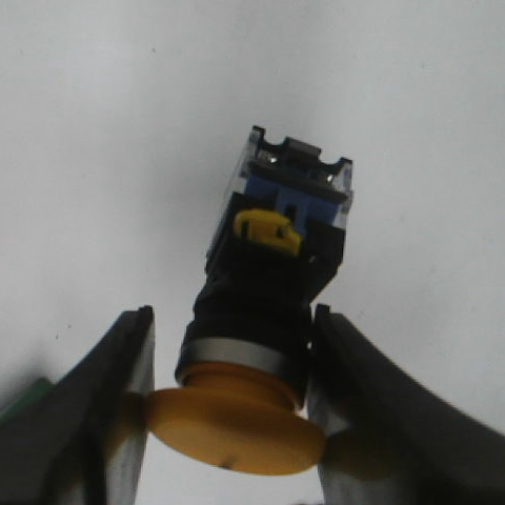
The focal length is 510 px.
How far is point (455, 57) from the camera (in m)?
0.219
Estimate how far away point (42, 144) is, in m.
0.232
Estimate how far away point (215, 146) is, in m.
0.228
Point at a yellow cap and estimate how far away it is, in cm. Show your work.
Location: (230, 420)
Edge pixels: (150, 394), (324, 442)
Size in pixels = √((324 - 150)² + (442 - 394)²) = 180 px
Real size ≈ 3.5 cm
Depth = focal length · real size / size in pixels = 510 · 3.5 / 180 = 9.9 cm
